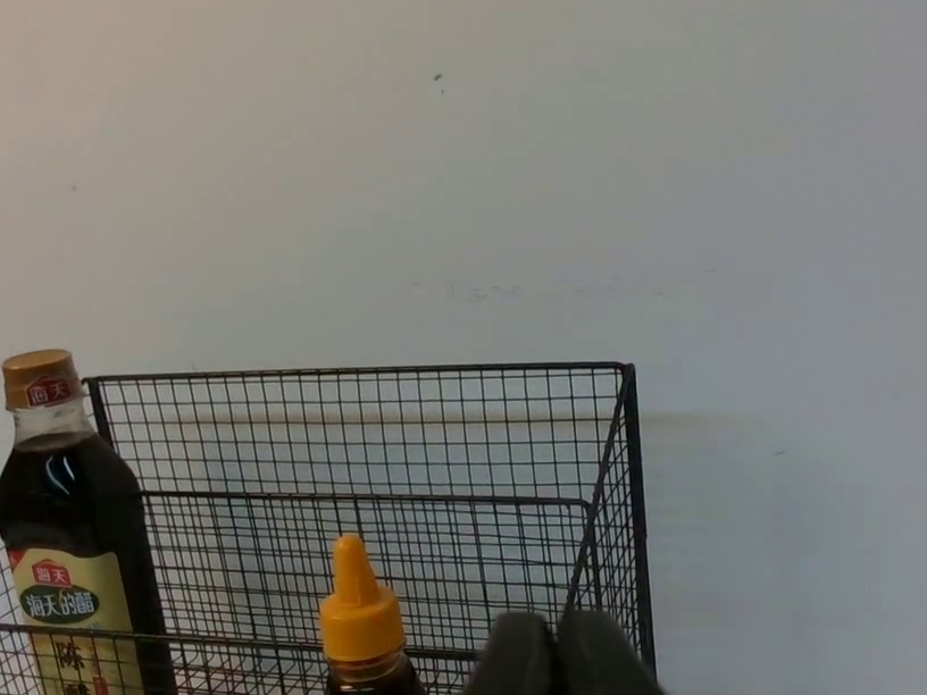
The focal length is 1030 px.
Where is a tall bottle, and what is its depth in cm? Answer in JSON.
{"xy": [68, 494], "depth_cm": 50.0}
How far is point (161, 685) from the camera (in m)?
0.55
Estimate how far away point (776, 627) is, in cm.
64.7
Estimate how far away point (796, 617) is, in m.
0.64
